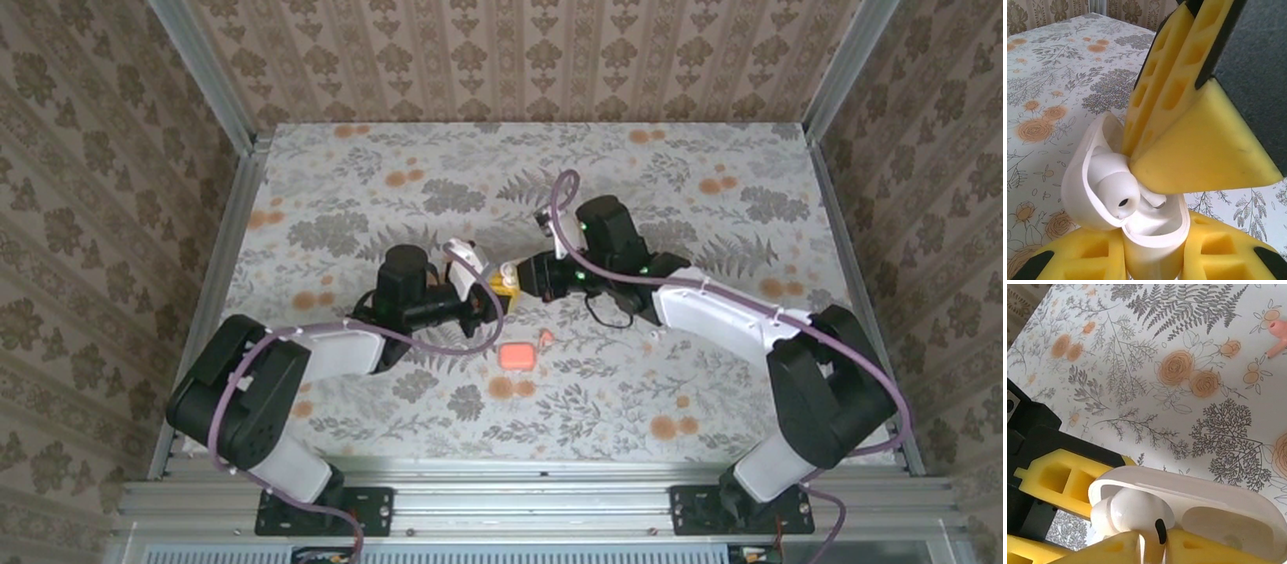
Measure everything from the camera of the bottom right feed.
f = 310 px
fingertips—the white earbud located at [1131, 514] distance? Measure in inches. Digits only.
Answer: 0.5
